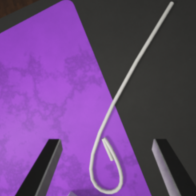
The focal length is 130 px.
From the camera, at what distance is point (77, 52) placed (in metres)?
0.216

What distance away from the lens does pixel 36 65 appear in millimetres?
229

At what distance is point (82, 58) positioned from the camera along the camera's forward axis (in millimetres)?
215

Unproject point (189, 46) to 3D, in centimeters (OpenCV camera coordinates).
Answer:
(13.2, -7.5, 18.6)

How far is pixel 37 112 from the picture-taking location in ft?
0.763

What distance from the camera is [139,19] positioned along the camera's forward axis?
197 mm

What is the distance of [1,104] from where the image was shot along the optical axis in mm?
244

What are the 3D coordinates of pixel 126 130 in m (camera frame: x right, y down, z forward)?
(0.044, 0.049, 0.207)

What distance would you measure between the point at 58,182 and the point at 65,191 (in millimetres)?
19

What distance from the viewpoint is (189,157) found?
0.193 metres

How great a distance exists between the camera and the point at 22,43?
233mm

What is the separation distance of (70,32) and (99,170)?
22.7 centimetres

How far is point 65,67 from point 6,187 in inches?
9.32

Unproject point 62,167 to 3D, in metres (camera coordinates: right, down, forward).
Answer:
(-0.059, 0.115, 0.229)

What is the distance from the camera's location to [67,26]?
217 millimetres
